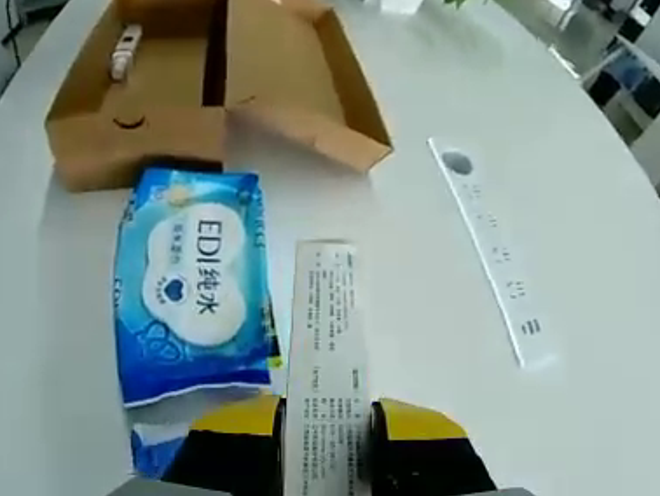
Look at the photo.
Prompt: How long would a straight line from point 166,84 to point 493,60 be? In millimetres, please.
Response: 626

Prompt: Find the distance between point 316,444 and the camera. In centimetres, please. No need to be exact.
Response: 10

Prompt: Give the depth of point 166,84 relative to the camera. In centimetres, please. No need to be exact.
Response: 38

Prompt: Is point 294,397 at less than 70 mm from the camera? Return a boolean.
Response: false

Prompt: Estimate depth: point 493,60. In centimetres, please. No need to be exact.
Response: 64

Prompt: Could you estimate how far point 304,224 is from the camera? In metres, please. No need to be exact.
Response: 0.33

